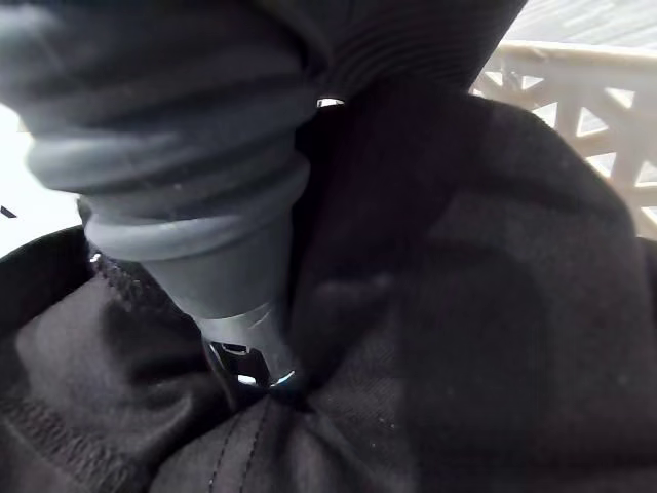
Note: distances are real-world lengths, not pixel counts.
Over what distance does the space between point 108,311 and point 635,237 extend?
0.411 feet

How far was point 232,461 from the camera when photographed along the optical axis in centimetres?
7.1

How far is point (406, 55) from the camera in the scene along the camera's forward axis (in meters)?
0.08

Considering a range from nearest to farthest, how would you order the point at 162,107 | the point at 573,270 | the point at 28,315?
the point at 162,107 → the point at 573,270 → the point at 28,315

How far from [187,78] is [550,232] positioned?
0.248ft

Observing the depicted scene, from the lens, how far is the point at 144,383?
8.0cm

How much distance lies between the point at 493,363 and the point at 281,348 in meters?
0.04

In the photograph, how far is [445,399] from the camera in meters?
0.06

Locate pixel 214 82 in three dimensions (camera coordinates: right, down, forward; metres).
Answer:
(-0.015, -0.025, 0.044)

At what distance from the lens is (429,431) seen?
61mm

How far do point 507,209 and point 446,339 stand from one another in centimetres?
3.3

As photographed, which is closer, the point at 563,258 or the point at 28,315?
the point at 563,258

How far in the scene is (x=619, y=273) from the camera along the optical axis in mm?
63

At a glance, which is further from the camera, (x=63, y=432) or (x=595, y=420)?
(x=63, y=432)

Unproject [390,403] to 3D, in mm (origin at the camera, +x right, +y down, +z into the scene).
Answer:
(15, 30, 64)

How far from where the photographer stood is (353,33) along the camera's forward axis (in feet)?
0.23

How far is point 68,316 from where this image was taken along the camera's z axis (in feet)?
0.27

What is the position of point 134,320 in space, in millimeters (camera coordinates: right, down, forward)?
(-49, 17, 82)

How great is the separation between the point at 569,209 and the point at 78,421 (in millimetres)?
127

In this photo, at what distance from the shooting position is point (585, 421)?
5.6 centimetres

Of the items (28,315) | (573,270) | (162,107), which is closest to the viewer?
(162,107)

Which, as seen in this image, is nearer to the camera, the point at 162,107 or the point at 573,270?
the point at 162,107

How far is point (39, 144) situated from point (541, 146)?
0.315 feet
